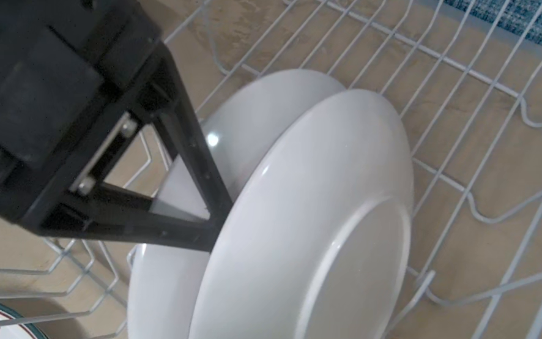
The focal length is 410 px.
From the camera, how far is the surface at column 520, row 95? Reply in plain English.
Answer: 41.5 cm or so.
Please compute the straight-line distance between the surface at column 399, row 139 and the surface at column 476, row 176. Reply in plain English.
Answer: roughly 19.0 cm
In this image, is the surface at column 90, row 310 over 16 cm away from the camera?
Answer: yes
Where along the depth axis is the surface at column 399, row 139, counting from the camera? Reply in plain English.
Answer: The surface at column 399, row 139 sits about 21.9 cm away.
